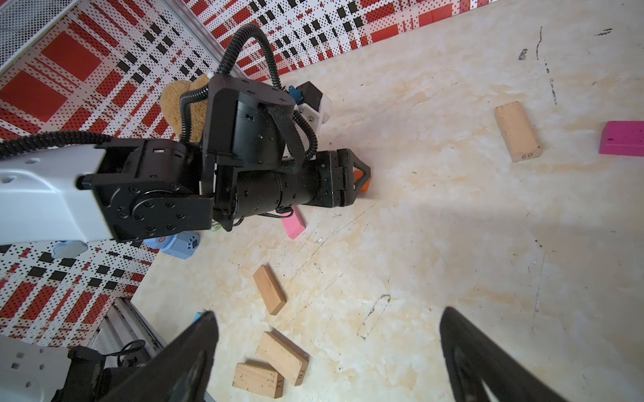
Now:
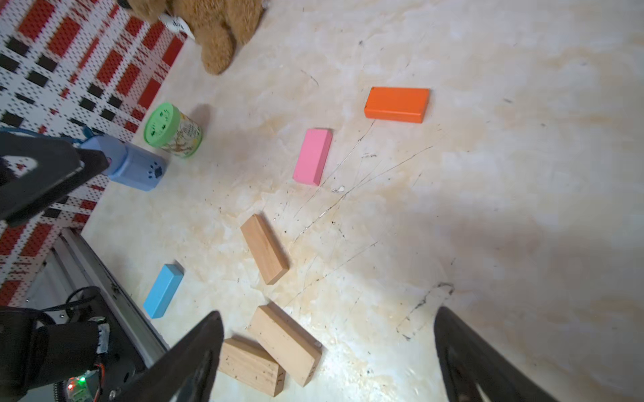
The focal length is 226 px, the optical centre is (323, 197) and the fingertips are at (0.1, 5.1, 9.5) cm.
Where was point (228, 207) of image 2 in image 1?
[244, 263]
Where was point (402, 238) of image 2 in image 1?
[358, 268]
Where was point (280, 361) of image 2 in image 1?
[279, 369]
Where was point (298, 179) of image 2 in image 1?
[292, 237]
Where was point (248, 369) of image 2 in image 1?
[256, 380]
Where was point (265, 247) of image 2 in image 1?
[269, 287]
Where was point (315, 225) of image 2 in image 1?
[304, 267]
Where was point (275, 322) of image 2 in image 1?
[275, 341]
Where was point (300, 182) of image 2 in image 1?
[293, 238]
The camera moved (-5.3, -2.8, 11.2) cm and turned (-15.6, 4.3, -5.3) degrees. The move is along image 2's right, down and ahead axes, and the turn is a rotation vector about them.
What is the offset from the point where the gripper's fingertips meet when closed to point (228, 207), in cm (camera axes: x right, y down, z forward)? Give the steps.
In image 1: (244, 263)
Lens distortion: small, but non-square pixels can throw off triangulation
Estimated depth ≈ 30.8 cm
Right of the camera ≈ -13.0 cm
Down from the camera ≈ 1.2 cm
From the fingertips = (right, down, depth) - fingertips = (-13.0, 1.2, 30.8) - (0.1, 5.1, 9.5) = (-13.1, -3.9, 21.3) cm
Between the fingers? no
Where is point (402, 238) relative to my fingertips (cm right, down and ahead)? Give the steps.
In image 1: (358, 268)
Lens distortion: small
With the camera's turn undone = (358, 268) rotated by (15.6, -4.3, 5.3) degrees = (336, 206)
Shift in x = 336 - 402 = -66 px
Pixels from centre = 336 - 323 = 13 px
Depth = (focal length * move right - pixels from centre * move ahead) / shift = (226 * (-5.3) - 13 * 11.2) / (-66) = (-1197.8 - 145.6) / (-66) = -1343.4 / (-66) = 20.4 cm
Right of the camera ≈ 7.1 cm
Down from the camera ≈ 3.5 cm
From the fingertips = (right, down, depth) - fingertips = (7.1, 3.5, 20.4) - (0.1, 5.1, 9.5) = (7.0, -1.6, 10.9) cm
Between the fingers? no
